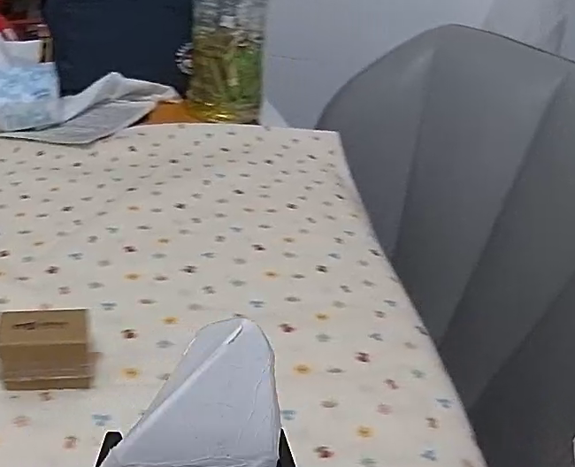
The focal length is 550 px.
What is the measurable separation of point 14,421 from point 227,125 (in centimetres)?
40.3

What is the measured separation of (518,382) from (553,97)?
32.0cm

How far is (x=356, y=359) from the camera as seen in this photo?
295mm

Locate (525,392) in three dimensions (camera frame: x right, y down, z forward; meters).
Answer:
(0.259, 0.157, 0.522)

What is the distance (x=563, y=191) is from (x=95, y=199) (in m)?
0.467

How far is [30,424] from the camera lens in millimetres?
219

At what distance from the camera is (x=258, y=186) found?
18.52 inches

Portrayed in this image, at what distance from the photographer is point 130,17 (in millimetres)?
600

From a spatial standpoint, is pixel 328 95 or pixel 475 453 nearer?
pixel 475 453

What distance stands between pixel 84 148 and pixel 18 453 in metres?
0.351

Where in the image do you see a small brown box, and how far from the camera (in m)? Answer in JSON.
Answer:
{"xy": [44, 350], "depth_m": 0.228}

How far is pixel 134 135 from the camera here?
20.65 inches

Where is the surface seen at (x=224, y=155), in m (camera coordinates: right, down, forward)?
(-0.059, -0.075, 0.516)

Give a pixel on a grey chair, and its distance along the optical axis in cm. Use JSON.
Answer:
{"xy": [528, 238], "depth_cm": 56.2}

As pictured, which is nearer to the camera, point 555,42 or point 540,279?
point 540,279

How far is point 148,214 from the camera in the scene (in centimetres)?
40.1

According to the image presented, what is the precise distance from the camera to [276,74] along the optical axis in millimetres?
1029

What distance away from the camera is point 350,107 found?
0.663 metres
